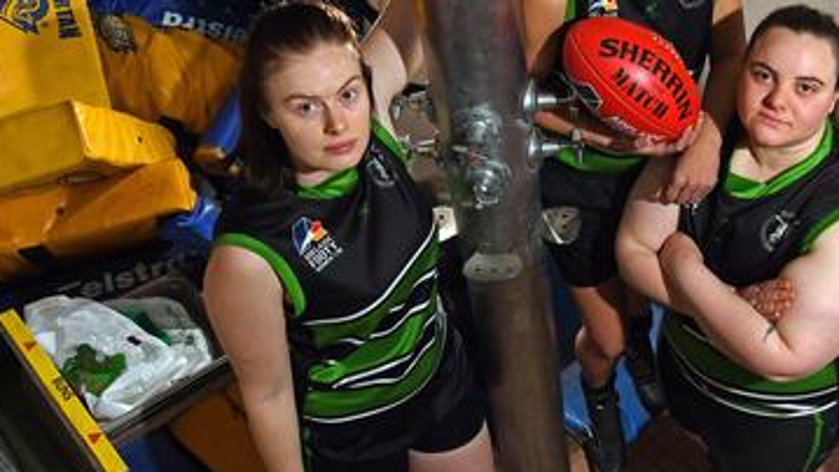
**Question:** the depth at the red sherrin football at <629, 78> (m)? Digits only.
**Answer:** 1.54

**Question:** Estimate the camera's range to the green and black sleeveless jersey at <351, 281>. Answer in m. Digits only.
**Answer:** 1.74

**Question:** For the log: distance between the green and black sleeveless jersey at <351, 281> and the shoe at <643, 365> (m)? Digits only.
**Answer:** 1.07

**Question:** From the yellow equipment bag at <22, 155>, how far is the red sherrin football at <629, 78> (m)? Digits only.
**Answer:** 1.53

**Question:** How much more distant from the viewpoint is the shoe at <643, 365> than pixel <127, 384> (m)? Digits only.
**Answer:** 0.51

